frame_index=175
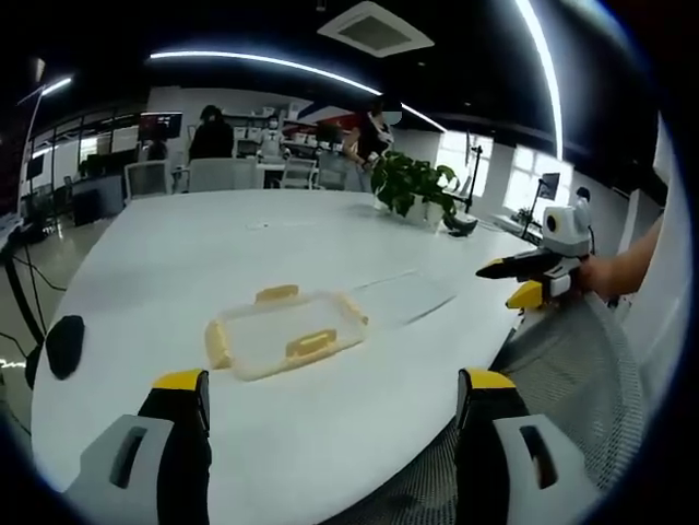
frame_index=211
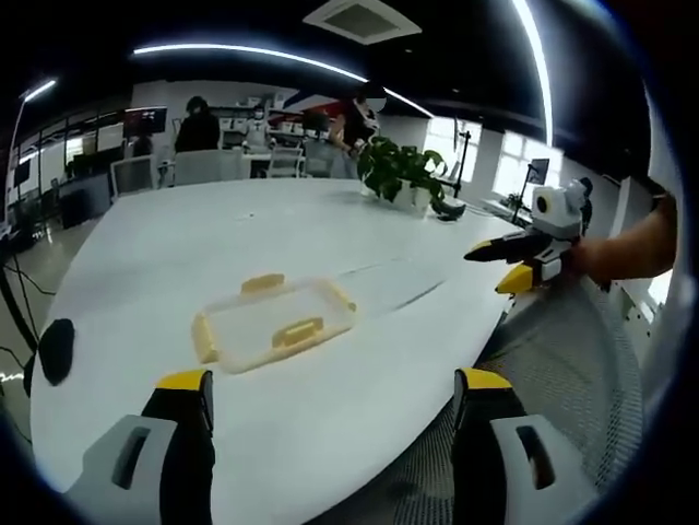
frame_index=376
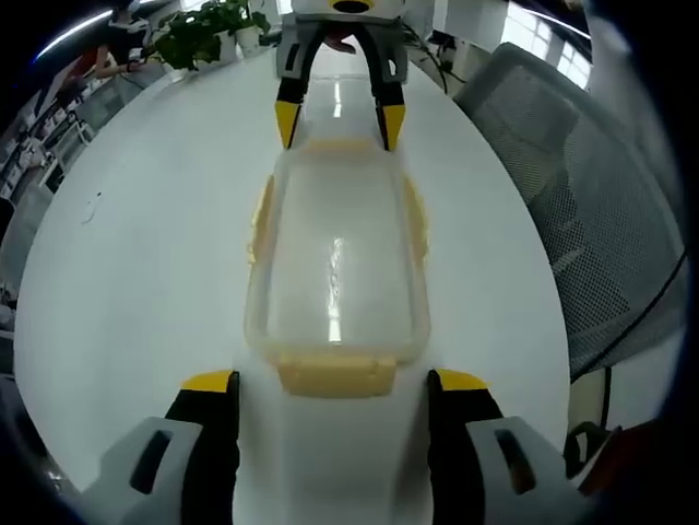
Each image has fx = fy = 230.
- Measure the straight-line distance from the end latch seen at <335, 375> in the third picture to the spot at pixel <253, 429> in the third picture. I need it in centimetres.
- About 6.2 centimetres, straight-line.
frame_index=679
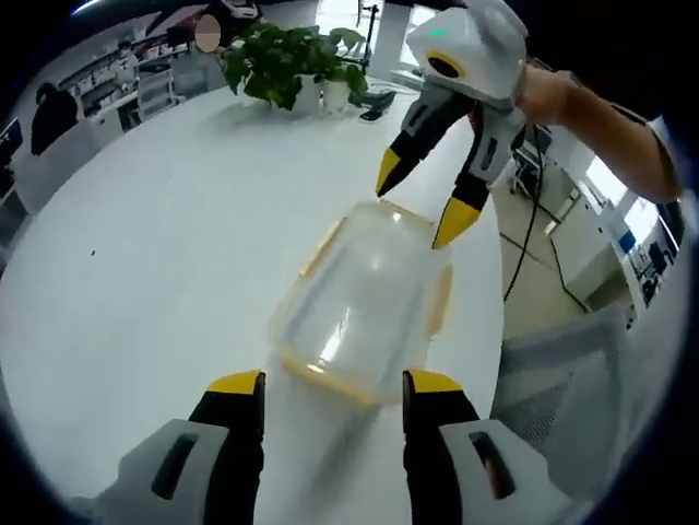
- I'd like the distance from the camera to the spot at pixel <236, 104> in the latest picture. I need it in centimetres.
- Looks like 58.5 centimetres.
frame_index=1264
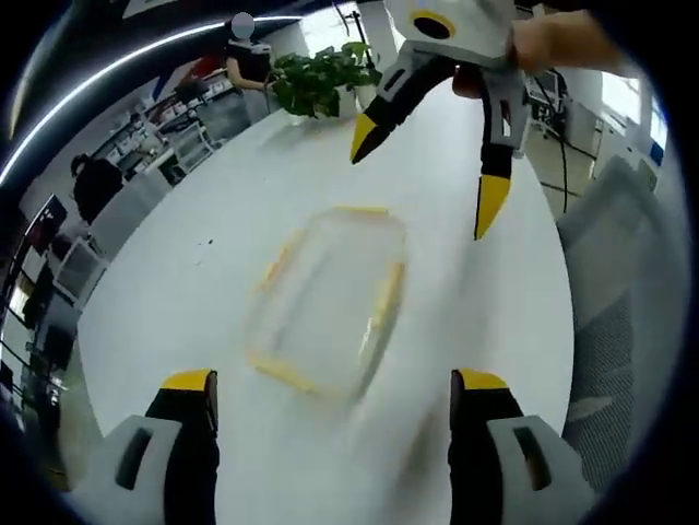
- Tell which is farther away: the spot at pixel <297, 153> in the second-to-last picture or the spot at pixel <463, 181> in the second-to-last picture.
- My answer is the spot at pixel <297, 153> in the second-to-last picture.
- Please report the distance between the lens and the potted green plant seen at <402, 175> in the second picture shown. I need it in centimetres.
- Somewhere near 82.4 centimetres.
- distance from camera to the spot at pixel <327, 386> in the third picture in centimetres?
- Close to 11.1 centimetres.
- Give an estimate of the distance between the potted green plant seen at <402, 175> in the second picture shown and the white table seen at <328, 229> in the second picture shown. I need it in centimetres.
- About 44.8 centimetres, straight-line.
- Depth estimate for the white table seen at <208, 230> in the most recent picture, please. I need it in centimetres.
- I'd estimate 42.4 centimetres.
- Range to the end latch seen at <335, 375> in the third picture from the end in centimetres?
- 11.1 centimetres or so.
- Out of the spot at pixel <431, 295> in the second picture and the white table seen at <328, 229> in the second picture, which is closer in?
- The spot at pixel <431, 295> in the second picture is nearer the lens.
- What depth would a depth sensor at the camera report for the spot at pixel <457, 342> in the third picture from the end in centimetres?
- Depth: 12.6 centimetres.
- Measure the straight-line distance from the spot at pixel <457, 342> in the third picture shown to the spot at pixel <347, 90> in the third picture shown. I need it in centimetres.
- Roughly 34.9 centimetres in a straight line.
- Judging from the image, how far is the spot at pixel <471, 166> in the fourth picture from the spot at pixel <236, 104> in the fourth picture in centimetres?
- Estimated: 79.6 centimetres.
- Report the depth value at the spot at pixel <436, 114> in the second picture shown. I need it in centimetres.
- It's roughly 509.8 centimetres from the lens.
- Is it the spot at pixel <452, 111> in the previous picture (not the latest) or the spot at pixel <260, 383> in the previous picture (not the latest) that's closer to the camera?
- The closer one is the spot at pixel <260, 383> in the previous picture (not the latest).
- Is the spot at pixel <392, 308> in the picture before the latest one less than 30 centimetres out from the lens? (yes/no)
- yes
